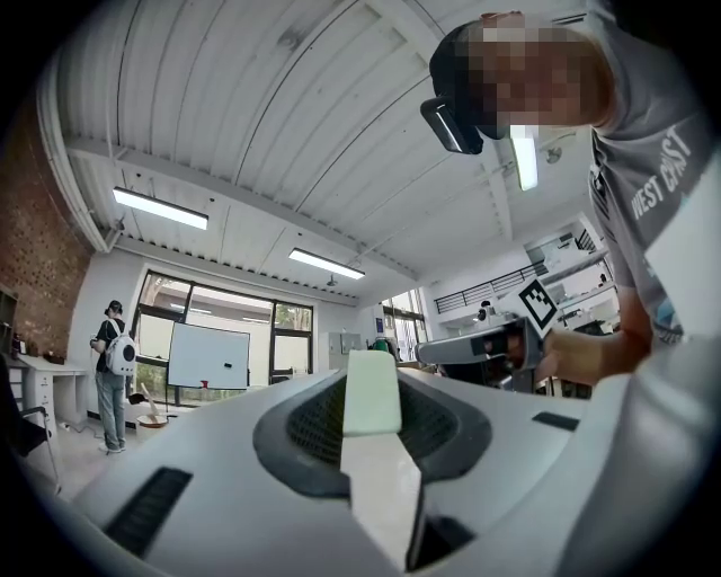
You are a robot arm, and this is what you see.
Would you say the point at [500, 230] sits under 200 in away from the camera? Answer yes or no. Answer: Yes
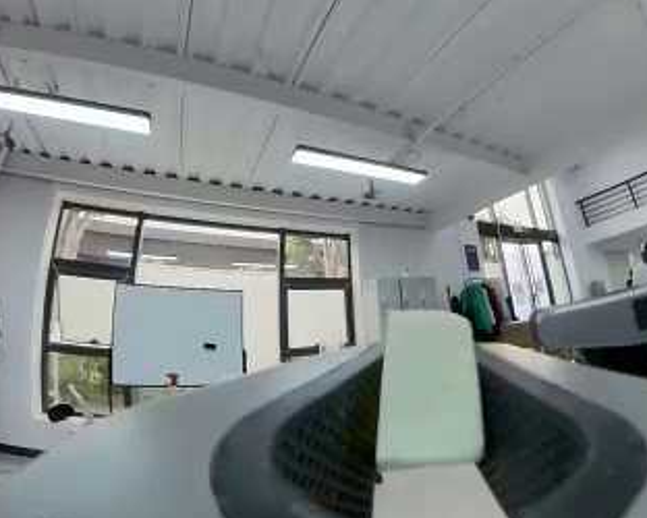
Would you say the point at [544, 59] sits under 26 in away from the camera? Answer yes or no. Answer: No
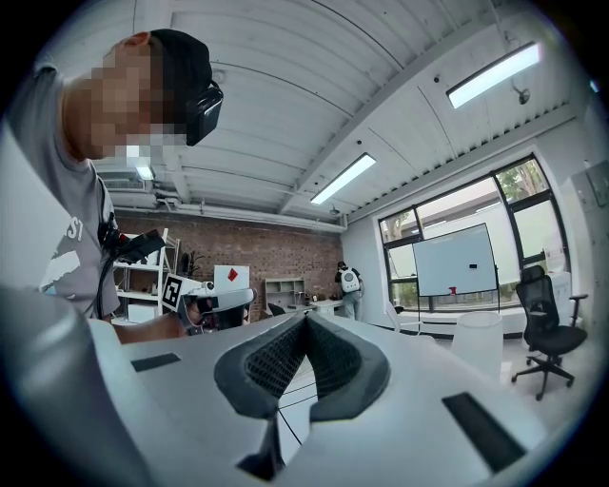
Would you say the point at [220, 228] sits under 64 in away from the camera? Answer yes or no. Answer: No
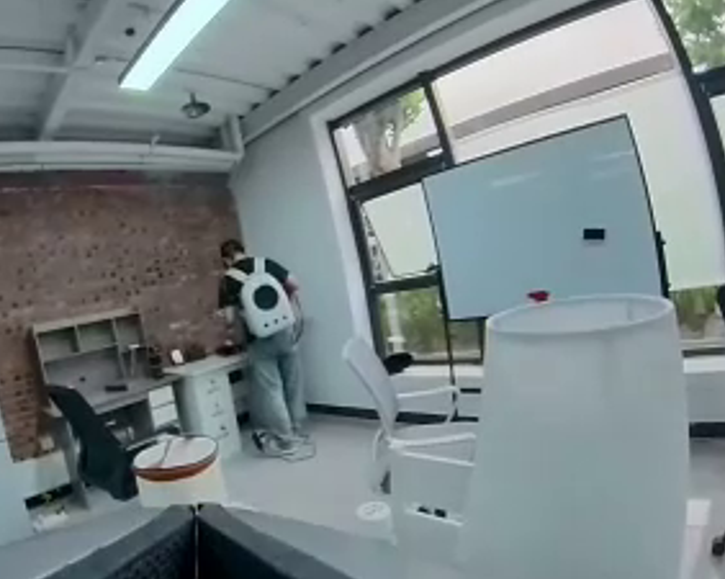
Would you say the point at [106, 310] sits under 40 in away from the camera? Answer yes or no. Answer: No
